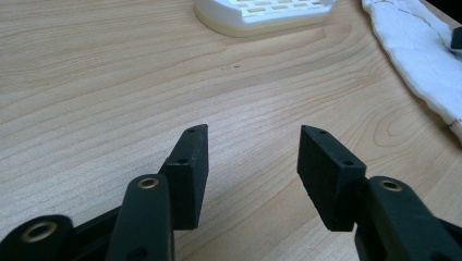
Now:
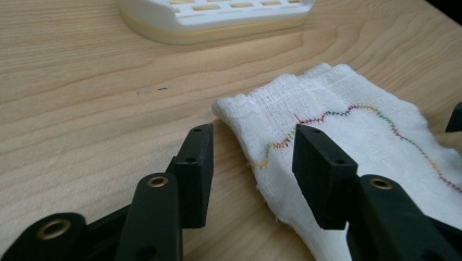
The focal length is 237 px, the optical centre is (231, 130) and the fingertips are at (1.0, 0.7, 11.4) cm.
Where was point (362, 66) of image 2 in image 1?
[371, 53]
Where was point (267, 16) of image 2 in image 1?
[300, 15]
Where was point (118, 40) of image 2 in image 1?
[200, 34]
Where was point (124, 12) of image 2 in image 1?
[202, 14]
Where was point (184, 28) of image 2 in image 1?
[246, 25]
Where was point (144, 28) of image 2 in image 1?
[217, 26]
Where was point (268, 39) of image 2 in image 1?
[299, 33]
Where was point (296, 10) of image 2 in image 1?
[320, 10]
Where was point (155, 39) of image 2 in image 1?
[224, 33]
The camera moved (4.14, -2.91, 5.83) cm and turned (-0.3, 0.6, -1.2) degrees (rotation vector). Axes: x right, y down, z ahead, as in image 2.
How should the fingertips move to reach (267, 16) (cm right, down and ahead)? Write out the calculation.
In image 1: (300, 15)
Lens distortion: small
Corrected for the turn = (300, 15) rotated by (0.3, -0.6, 1.2) degrees = (300, 15)
Disparity in x = 300 - 267 = 33 px
Pixels from centre = 300 - 231 = 69 px
Depth = (focal length × move right - pixels from centre × move ahead) / disparity = (237 × 4.14 - 69 × 5.83) / 33 = (981.18 - 402.27) / 33 = 578.91 / 33 = 17.5 cm
Right of the camera = (x - centre x) × depth / focal length = (267 - 231) × 17.5 / 237 = 2.7 cm
Down from the camera = (y - centre y) × depth / focal length = (16 - 130) × 17.5 / 237 = -8.4 cm
Offset = (right, down, depth) - fingertips = (2.7, -8.4, 17.5) - (1.0, 0.7, 11.4) = (1.7, -9.1, 6.1) cm
If I closed now, would that point be between the fingertips? no
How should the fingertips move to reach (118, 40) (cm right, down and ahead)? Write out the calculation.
In image 1: (200, 34)
Lens distortion: small
Corrected for the turn = (200, 34) rotated by (0.3, -0.6, 1.2) degrees = (199, 32)
Disparity in x = 199 - 118 = 81 px
Pixels from centre = 199 - 231 = -32 px
Depth = (focal length × move right - pixels from centre × move ahead) / disparity = (237 × 4.14 - (-32) × 5.83) / 81 = (981.18 - (-186.56)) / 81 = 1167.74 / 81 = 14.4 cm
Right of the camera = (x - centre x) × depth / focal length = (118 - 231) × 14.4 / 237 = -6.9 cm
Down from the camera = (y - centre y) × depth / focal length = (40 - 130) × 14.4 / 237 = -5.5 cm
Offset = (right, down, depth) - fingertips = (-6.9, -5.5, 14.4) - (1.0, 0.7, 11.4) = (-7.9, -6.2, 3.0) cm
If I closed now, would that point be between the fingertips? no
